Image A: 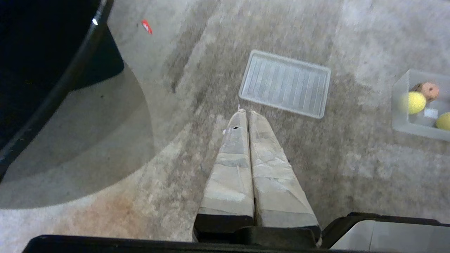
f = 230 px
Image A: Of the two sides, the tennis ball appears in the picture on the right.
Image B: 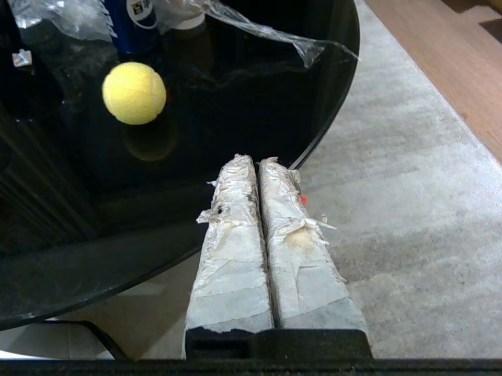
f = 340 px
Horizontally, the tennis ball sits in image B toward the left.
